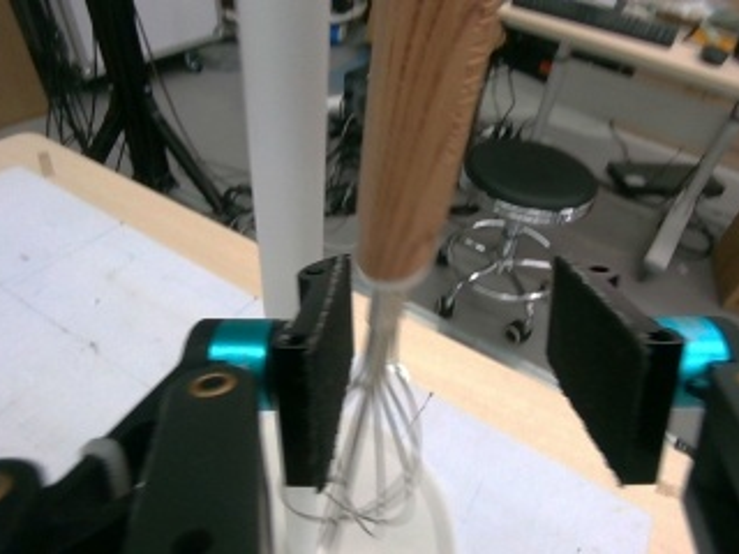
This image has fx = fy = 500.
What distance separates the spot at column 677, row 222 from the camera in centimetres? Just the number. 164
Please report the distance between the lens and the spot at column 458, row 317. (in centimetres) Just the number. 141
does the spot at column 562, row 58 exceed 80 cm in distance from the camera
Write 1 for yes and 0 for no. 1
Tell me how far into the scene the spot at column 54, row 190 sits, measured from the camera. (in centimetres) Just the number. 62
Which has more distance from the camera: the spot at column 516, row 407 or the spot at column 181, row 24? spot at column 181, row 24
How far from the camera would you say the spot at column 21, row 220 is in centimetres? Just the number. 57
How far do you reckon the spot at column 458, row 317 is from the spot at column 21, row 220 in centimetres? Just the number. 107
